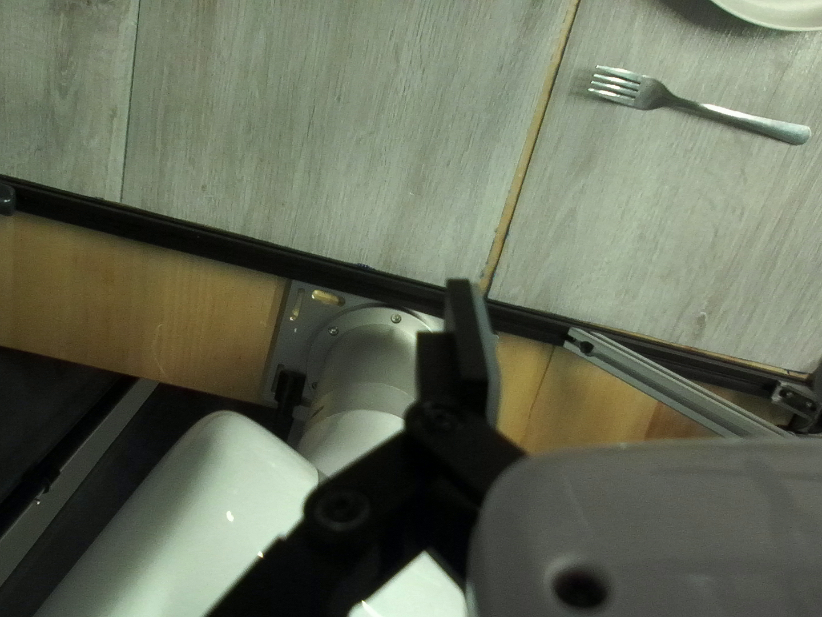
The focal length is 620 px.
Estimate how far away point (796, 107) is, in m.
0.468
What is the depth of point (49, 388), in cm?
69.4
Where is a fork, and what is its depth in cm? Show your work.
Pixel: (623, 86)
Opposite edges: (592, 78), (807, 138)
Size in the image = sqrt((807 - 592)^2 + (138 - 78)^2) = 223 px
True size ≈ 17.4 cm
Distance from the camera = focal length * true size / size in the image = 620 * 17.4 / 223 = 48.4 cm
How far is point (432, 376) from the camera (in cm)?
12.2
